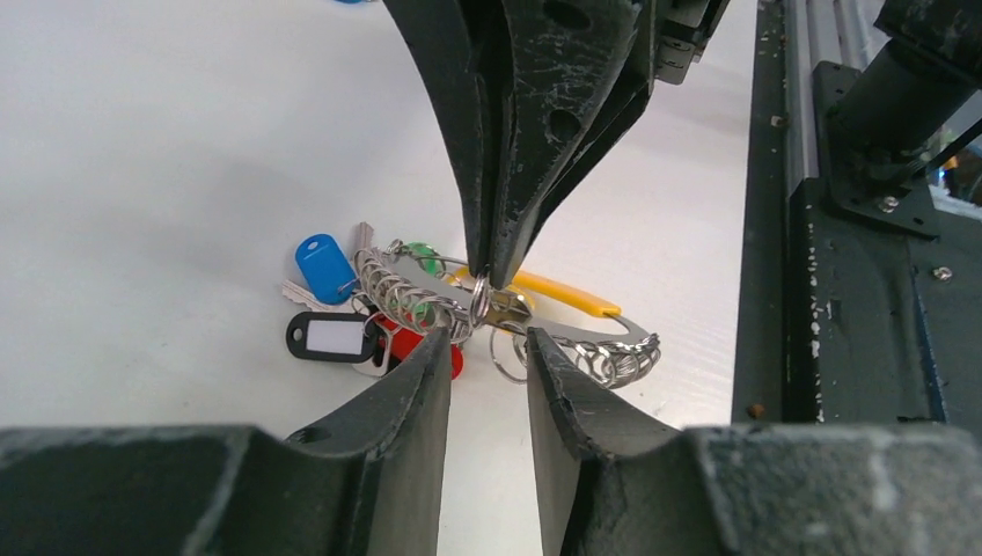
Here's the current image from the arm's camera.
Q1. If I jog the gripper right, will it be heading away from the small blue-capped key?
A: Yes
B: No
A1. A

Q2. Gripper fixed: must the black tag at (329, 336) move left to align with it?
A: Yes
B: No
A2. B

